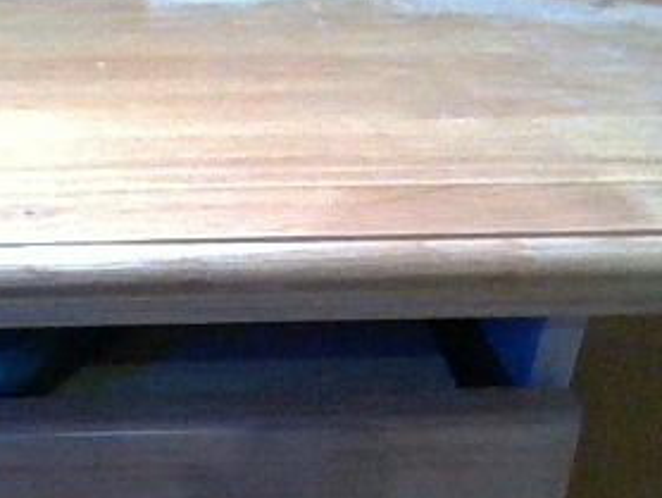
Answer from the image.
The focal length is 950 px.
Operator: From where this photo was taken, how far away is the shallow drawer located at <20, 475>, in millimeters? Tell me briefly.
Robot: Somewhere near 291 mm.
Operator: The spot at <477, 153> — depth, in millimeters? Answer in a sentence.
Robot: It's 354 mm away.
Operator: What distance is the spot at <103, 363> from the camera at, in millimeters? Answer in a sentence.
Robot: The depth is 317 mm.
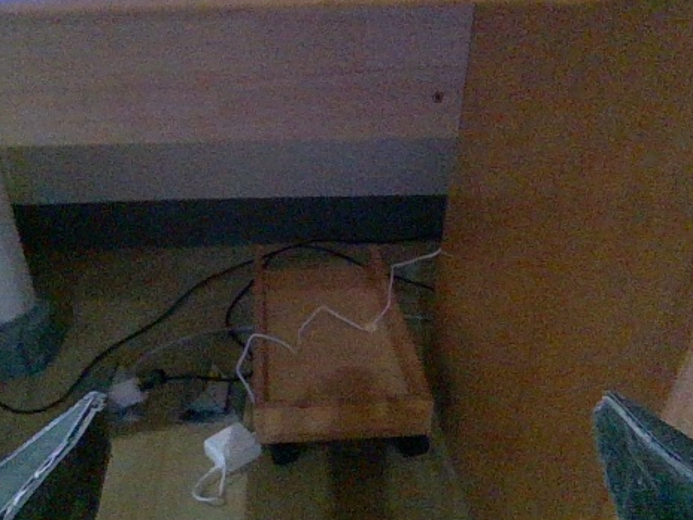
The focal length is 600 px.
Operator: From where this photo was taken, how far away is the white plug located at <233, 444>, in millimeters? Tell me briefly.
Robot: Somewhere near 821 mm.
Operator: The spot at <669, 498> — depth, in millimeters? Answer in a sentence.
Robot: It's 85 mm away.
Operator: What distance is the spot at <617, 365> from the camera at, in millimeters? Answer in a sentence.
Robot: The depth is 416 mm.
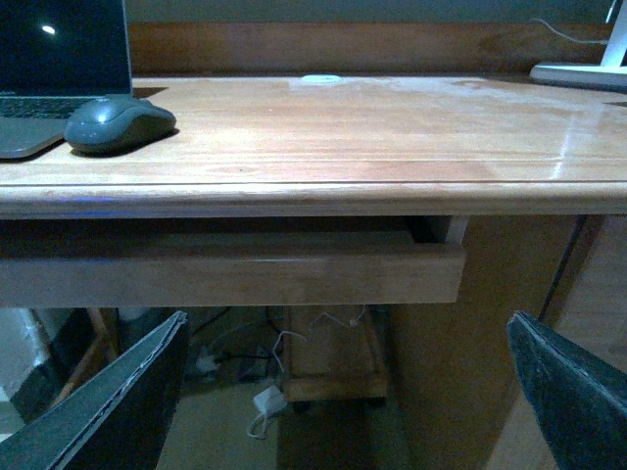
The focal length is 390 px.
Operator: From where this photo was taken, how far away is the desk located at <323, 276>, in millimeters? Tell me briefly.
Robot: Somewhere near 309 mm.
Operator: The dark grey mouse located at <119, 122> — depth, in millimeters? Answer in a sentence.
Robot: It's 312 mm away.
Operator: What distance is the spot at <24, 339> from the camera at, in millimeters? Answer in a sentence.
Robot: The depth is 1045 mm.
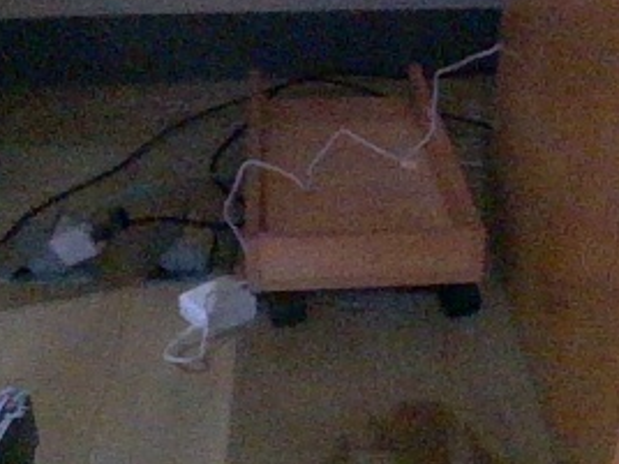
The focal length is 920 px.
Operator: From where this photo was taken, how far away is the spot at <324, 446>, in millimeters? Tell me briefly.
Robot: Somewhere near 834 mm.
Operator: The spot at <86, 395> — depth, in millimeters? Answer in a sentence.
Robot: It's 901 mm away.
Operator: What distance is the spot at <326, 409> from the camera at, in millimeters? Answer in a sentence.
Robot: The depth is 874 mm.
